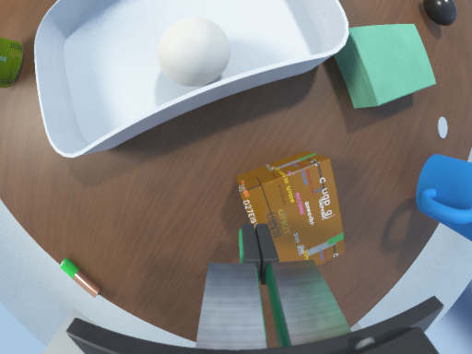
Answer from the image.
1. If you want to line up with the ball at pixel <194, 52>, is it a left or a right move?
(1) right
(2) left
2
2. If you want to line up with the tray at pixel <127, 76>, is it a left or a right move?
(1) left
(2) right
1
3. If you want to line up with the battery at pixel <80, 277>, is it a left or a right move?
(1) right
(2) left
2
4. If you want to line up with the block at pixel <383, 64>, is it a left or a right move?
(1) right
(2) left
1
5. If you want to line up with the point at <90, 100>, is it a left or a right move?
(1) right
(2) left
2
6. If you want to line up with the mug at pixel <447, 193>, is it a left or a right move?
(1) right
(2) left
1
